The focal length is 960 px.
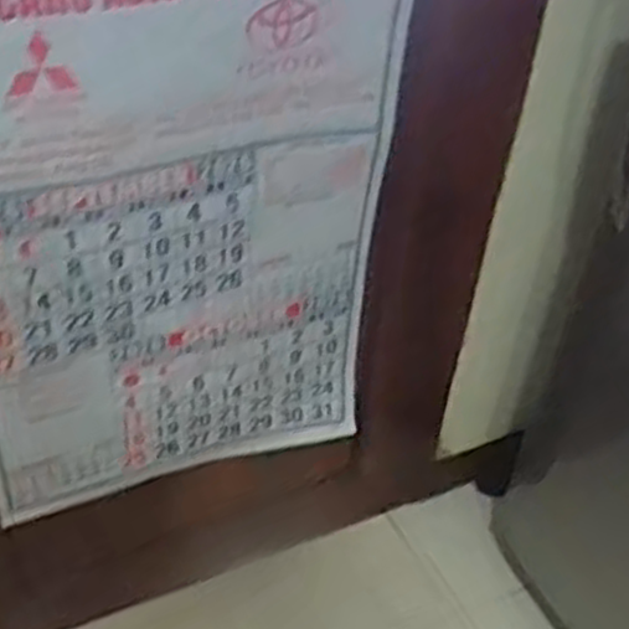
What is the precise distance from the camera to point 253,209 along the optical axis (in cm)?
117.3

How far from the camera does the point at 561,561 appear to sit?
158.6 cm

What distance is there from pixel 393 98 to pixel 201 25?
0.866 feet

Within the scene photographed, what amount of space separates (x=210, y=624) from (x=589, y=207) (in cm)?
86.5

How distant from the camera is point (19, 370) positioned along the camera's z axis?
3.781 ft

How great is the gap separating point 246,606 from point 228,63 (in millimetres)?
890

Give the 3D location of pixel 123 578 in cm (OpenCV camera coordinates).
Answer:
(-30.1, 41.5, 147.0)

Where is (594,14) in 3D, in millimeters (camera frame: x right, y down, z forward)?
(359, -382, 1278)

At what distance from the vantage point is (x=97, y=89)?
39.13 inches

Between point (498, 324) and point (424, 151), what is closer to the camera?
point (424, 151)

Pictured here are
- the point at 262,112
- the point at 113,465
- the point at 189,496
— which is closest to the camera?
the point at 262,112

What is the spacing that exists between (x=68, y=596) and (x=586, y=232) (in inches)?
37.01

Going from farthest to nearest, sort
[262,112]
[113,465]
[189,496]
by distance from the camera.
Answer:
[189,496] → [113,465] → [262,112]

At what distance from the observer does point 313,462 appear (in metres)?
1.547

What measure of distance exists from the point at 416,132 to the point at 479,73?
0.132 m

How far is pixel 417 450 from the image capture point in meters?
1.666

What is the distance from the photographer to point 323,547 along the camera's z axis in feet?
5.131

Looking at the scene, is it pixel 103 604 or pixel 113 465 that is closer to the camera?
pixel 113 465

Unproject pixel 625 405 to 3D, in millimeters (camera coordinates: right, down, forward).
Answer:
(471, 138, 1458)

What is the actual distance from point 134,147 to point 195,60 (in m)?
0.114

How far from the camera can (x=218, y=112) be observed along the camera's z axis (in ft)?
3.526

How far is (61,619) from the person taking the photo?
1.460m

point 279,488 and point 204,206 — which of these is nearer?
point 204,206
